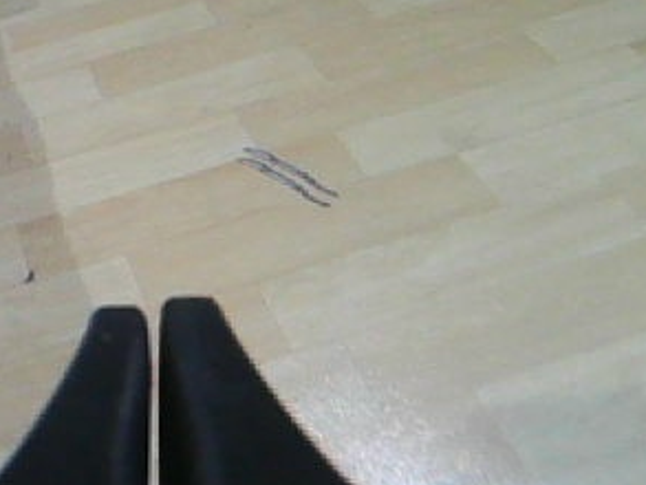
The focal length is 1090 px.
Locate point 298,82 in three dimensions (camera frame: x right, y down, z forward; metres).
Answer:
(-0.036, -0.258, 1.784)

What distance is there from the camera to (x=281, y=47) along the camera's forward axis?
1867 mm

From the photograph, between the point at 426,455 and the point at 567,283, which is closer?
the point at 426,455

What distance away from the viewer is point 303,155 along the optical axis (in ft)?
5.393

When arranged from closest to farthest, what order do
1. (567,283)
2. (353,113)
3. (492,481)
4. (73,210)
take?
(492,481)
(567,283)
(73,210)
(353,113)

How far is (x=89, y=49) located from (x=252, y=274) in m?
0.661

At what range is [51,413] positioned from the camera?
0.091 meters

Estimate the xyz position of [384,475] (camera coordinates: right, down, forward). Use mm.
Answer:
(61, 244, 1235)

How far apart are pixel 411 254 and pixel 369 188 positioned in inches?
5.59

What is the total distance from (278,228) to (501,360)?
13.78 inches

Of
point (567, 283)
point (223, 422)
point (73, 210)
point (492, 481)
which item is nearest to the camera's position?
point (223, 422)

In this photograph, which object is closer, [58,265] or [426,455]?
[426,455]

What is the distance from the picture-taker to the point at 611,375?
4.360 ft

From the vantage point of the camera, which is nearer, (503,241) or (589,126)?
(503,241)

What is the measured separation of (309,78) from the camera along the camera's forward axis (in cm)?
179.3

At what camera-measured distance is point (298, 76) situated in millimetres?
1800

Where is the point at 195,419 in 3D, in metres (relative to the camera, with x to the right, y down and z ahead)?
(-0.011, 0.015, 0.094)

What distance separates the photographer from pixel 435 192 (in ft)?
5.154

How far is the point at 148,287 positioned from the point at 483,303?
1.385ft

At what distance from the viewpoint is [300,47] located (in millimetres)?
1865

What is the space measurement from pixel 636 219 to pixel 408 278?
31.0 centimetres

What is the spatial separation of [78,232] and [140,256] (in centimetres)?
10.9

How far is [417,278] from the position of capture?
4.756 feet
